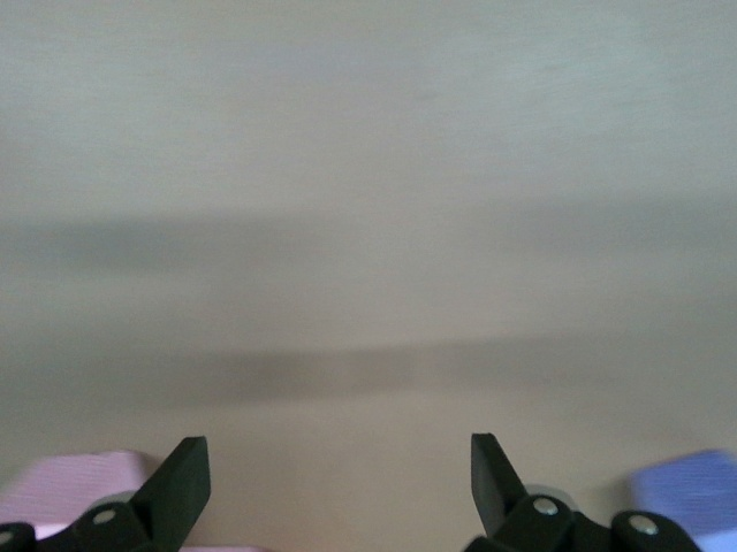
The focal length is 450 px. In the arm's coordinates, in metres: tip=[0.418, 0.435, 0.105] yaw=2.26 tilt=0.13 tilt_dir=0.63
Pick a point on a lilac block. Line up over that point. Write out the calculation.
Lilac block: at (692, 489)
Where the gripper would land: (352, 332)
Offset right in the picture ≈ 0.212 m
Offset up in the picture ≈ -0.104 m
Picture right, in the arm's axes = (cos(yaw), sin(yaw)) = (cos(2.26), sin(2.26)) = (-0.636, 0.772)
Picture up, in the arm's axes = (-sin(yaw), cos(yaw)) = (-0.772, -0.636)
Move = offset right × picture right + offset up × picture up = 0.212 × (-0.636, 0.772) + (-0.104) × (-0.772, -0.636) = (-0.055, 0.230) m
New position = tip + move = (0.418, 0.435) + (-0.055, 0.230) = (0.363, 0.665) m
Length of the move = √((-0.055)² + 0.230²) = 0.236 m
Lined up already (within 0.02 m)? 0.236 ≥ 0.02, so no
